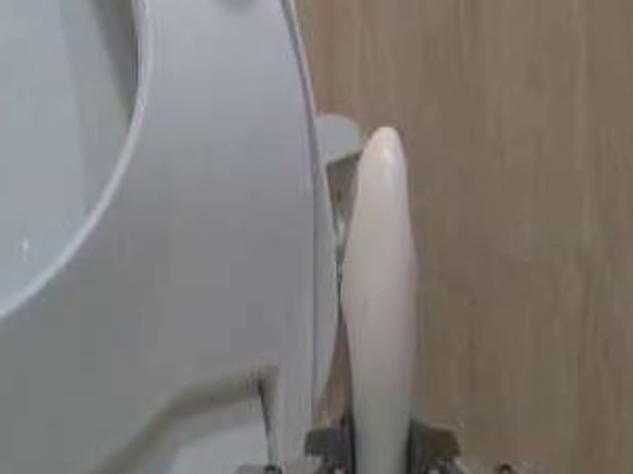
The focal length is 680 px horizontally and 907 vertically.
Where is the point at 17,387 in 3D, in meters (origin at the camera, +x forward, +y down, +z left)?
(0.267, 0.044, 0.115)

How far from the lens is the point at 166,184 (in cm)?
30.1

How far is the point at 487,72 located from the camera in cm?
61.4

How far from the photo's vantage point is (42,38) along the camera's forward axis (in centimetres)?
36.3

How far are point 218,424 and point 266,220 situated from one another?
79mm

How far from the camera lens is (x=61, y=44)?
1.205ft

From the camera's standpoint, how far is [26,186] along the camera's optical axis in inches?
13.46

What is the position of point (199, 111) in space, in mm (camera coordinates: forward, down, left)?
(318, -43, 54)

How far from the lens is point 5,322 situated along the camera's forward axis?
261mm

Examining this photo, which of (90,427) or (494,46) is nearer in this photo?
(90,427)

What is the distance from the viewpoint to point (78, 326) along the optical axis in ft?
0.91

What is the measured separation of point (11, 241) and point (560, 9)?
438 mm

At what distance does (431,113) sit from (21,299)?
477 millimetres

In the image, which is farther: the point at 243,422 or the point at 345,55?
the point at 345,55

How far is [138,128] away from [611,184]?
384 mm

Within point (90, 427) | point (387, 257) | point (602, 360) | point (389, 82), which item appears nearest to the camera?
point (387, 257)

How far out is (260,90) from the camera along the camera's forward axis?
13.49 inches

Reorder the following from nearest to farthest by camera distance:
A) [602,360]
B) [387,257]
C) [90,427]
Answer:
[387,257]
[90,427]
[602,360]

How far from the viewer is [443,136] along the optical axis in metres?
0.66

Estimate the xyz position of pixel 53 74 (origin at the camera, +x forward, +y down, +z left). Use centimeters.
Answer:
(36.2, -6.4, 13.8)

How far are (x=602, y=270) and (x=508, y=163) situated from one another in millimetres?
113

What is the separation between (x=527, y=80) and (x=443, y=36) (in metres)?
0.10

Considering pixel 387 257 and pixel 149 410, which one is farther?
pixel 149 410
